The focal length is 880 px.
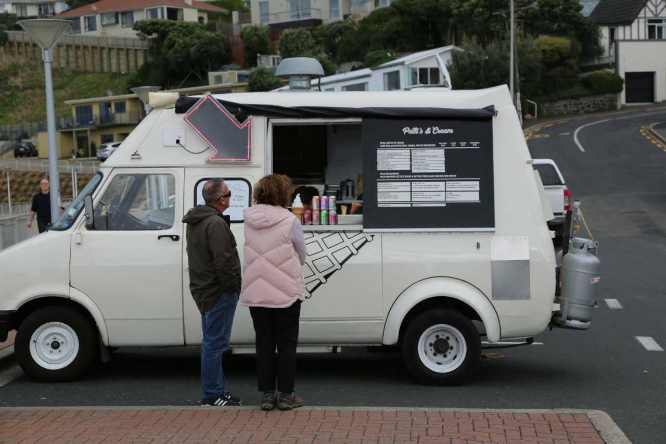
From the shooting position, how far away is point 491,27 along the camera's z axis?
6569 cm

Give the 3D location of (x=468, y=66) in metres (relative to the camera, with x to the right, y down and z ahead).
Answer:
(8.39, -9.60, 54.59)

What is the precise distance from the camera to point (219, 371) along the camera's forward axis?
696 cm

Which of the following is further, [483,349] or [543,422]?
[483,349]

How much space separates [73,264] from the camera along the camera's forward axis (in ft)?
25.9

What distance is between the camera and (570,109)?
63125 mm

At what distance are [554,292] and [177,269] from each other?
3.37 metres

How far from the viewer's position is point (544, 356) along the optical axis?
9.45 meters

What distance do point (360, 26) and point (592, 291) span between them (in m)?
70.3

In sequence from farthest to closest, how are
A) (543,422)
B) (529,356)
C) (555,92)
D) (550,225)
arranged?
(555,92) → (550,225) → (529,356) → (543,422)

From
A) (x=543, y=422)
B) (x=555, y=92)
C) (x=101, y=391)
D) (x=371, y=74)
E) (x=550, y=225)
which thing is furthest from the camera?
(x=555, y=92)

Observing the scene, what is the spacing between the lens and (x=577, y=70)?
66.2m

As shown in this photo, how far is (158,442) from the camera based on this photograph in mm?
5844

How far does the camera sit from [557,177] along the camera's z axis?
2066 centimetres

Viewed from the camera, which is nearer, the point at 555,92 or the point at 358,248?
the point at 358,248

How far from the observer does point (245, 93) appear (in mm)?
8281

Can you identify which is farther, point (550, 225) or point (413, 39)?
point (413, 39)

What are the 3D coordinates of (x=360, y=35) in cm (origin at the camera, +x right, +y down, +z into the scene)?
(234, -1573, 7425)

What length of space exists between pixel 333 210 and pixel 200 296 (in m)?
1.72

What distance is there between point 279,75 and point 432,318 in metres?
3.19

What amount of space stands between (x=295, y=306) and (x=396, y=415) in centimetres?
110

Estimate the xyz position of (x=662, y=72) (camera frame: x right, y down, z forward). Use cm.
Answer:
(2467, -1124, 6612)

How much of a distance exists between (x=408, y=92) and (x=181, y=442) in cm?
386
